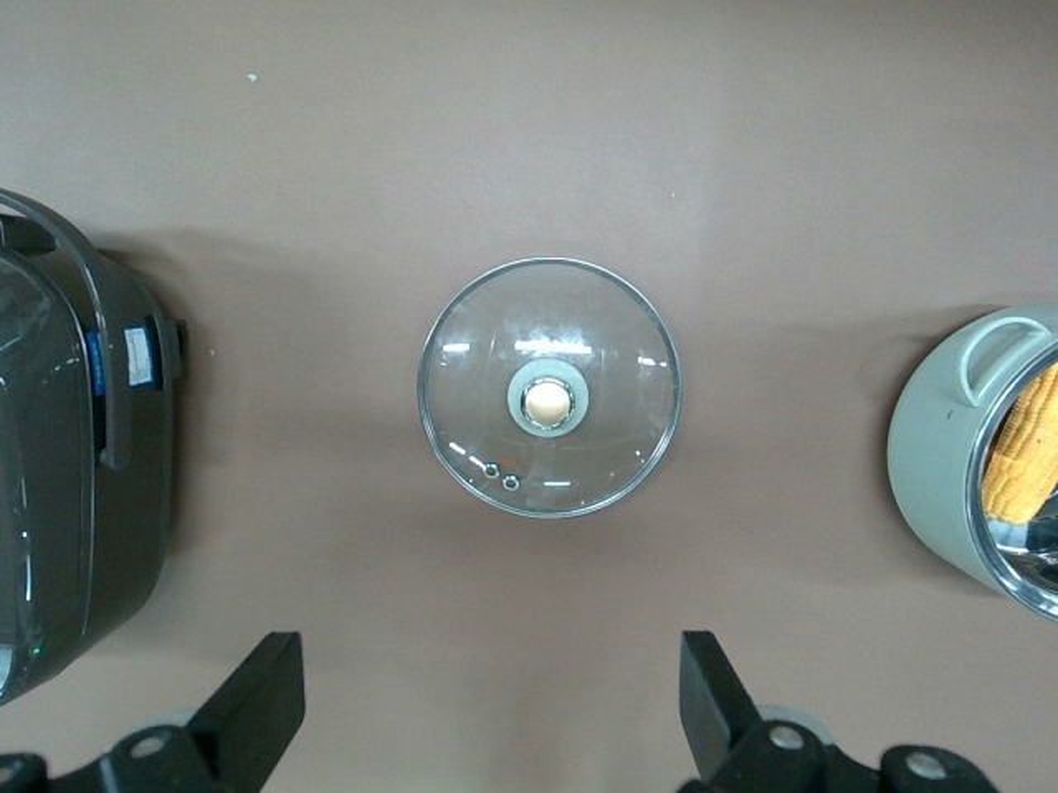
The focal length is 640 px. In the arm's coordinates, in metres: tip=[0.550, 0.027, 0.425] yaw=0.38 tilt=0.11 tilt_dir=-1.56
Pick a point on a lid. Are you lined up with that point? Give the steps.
Lid: pixel (549, 372)
Going straight down, the gripper lands at: (540, 391)
Offset right in the image ≈ 0.008 m
Offset up in the image ≈ 0.011 m
Image right, in the arm's axes = (cos(yaw), sin(yaw)) = (cos(0.38), sin(0.38)) = (0.929, 0.371)
Image up, in the arm's axes = (-sin(yaw), cos(yaw)) = (-0.371, 0.929)
Move = offset right * image right + offset up * image up = 0.008 * (0.929, 0.371) + 0.011 * (-0.371, 0.929) = (0.003, 0.013) m
Target = tip + move = (0.550, 0.027) + (0.003, 0.013) = (0.553, 0.040) m
Length of the move = sqrt(0.003^2 + 0.013^2) = 0.013 m
Lined up (within 0.02 m)? 0.013 < 0.02, so yes
